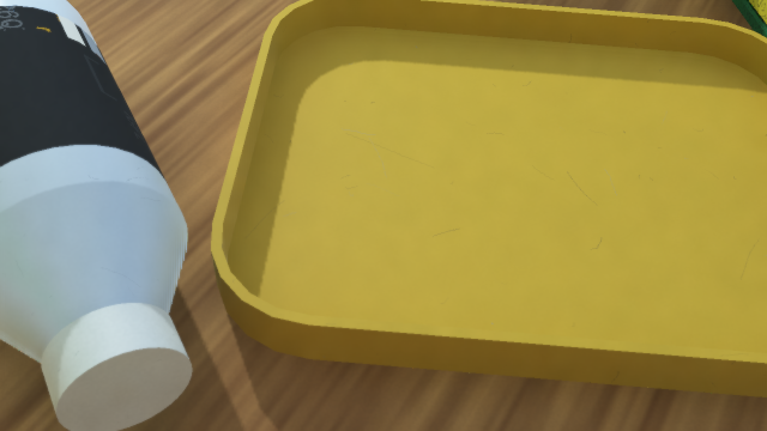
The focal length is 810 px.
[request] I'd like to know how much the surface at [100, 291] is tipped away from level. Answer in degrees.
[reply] about 32°
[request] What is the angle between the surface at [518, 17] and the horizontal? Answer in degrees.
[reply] about 90°
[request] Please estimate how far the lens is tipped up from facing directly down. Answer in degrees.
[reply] about 41°
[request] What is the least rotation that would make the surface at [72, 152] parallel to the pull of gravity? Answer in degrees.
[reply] about 76°
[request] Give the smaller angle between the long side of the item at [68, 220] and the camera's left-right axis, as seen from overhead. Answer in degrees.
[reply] about 61°
